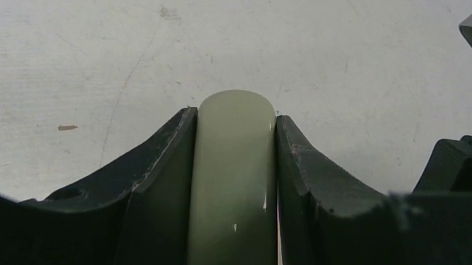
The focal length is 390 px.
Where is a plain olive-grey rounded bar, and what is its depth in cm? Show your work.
Position in the image: (232, 247)
Endpoints: (191, 201), (275, 201)
Span in pixels = 275 - 191 = 84 px
Actual span ~ 2.6 cm
Depth = focal length * actual span / span in pixels = 390 * 2.6 / 84 = 12.1 cm
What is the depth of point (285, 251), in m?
0.101
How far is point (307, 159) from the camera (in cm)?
9.6
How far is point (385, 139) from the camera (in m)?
0.382
